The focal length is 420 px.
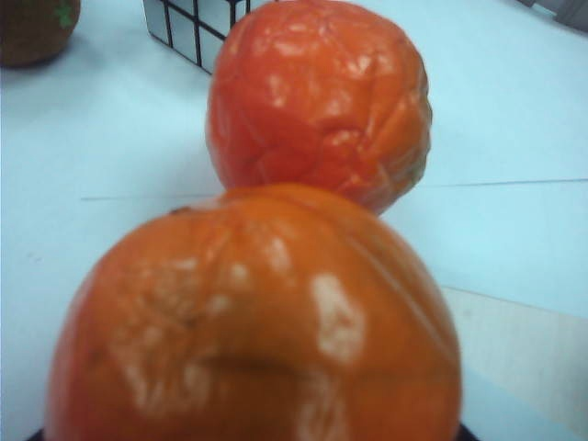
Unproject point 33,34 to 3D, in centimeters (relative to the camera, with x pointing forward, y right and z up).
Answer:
(17.1, -11.0, 7.7)

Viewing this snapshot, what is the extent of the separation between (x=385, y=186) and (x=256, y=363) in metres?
0.07

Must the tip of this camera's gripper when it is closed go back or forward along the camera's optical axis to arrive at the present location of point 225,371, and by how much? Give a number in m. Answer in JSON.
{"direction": "back", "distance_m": 0.029}

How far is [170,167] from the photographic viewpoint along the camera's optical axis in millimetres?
168

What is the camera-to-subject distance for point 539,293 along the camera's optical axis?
6.32 inches

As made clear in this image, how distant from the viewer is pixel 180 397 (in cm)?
6.3

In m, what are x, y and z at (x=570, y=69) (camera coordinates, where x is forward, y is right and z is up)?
(0.247, 0.159, 0.090)

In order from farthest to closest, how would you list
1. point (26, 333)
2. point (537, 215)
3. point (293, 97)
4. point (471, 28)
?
point (471, 28)
point (537, 215)
point (26, 333)
point (293, 97)

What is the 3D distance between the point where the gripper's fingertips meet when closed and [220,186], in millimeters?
92

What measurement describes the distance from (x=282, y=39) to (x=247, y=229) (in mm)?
58

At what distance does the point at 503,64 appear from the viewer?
9.43 inches

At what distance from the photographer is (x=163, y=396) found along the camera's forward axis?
0.06 metres

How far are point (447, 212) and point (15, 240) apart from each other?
163 millimetres

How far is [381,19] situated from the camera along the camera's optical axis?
0.405ft

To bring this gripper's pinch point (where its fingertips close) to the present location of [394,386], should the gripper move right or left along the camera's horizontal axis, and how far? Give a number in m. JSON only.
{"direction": "right", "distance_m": 0.025}

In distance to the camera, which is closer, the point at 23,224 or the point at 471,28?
the point at 23,224

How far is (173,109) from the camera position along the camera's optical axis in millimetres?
185

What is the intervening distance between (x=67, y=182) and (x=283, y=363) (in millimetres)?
131

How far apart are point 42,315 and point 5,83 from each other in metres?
0.11

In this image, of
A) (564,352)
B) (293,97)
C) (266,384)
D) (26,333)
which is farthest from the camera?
(564,352)

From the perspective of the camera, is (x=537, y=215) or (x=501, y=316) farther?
(x=537, y=215)

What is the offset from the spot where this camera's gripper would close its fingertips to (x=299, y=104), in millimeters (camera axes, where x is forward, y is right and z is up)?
(10, 9, 68)

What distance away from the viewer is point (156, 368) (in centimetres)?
6.5

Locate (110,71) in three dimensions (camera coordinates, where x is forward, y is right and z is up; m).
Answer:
(0.193, -0.088, 0.069)

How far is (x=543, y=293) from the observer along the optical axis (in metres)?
0.16

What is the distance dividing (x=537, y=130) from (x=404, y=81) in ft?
0.44
